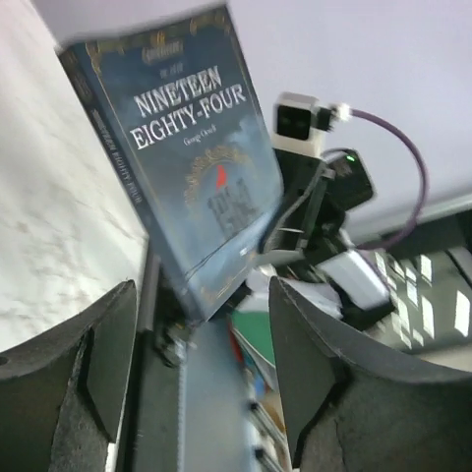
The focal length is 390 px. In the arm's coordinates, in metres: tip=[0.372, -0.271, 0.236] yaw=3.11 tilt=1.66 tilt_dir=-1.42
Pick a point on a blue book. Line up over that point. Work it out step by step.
Blue book: pixel (192, 167)
Where the gripper would land: left of the image
Error right in the image: about 0.020 m
Error up in the image: about 0.147 m
Image right, in the arm's axes = (cos(yaw), sin(yaw)) = (cos(3.11), sin(3.11)) = (-1.000, 0.032)
Image up, in the arm's axes = (-sin(yaw), cos(yaw)) = (-0.032, -1.000)
Move = error right * image right + error up * image up = 0.020 * (-1.000, 0.032) + 0.147 * (-0.032, -1.000) = (-0.025, -0.146) m
New position = tip + move = (0.372, -0.271) + (-0.025, -0.146) = (0.347, -0.417) m
Length of the move = sqrt((-0.025)^2 + (-0.146)^2) = 0.148 m
Lined up before moving (within 0.02 m)? 0.148 >= 0.02, so no
